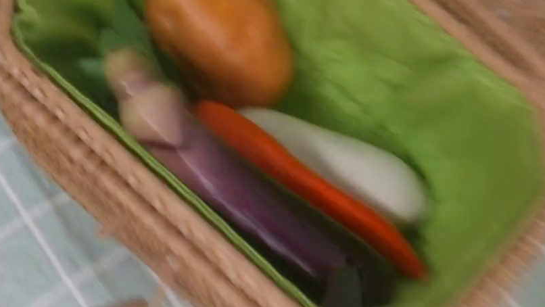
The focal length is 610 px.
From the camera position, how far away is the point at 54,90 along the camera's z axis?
259mm

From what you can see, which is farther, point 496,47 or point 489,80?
point 496,47

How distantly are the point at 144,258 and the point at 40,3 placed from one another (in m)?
0.143

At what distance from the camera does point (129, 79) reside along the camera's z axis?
0.299 m

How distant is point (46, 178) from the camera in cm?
37.3

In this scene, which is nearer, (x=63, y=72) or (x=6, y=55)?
(x=6, y=55)

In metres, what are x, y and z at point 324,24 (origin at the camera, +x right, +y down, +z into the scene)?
(0.029, -0.072, 0.343)

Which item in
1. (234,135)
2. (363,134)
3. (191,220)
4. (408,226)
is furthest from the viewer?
(363,134)

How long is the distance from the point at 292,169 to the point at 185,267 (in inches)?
2.70

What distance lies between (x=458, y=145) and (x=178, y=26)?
0.529ft

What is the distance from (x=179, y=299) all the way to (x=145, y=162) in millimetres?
128

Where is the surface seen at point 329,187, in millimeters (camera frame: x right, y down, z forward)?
(28, 17, 295)

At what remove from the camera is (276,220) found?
0.906 ft

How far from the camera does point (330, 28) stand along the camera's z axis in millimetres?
343

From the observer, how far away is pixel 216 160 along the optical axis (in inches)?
11.09

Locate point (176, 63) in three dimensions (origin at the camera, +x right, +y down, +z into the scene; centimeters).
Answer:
(-5.4, -5.1, 34.8)

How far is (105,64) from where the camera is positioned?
1.035 feet

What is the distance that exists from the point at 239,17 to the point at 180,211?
127 mm

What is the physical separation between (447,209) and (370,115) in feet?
0.245

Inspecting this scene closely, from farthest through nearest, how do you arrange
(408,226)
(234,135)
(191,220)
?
(408,226) > (234,135) > (191,220)

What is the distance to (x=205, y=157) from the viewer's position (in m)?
0.281

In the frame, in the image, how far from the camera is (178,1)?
12.65 inches

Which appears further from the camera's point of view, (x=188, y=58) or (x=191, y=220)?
(x=188, y=58)
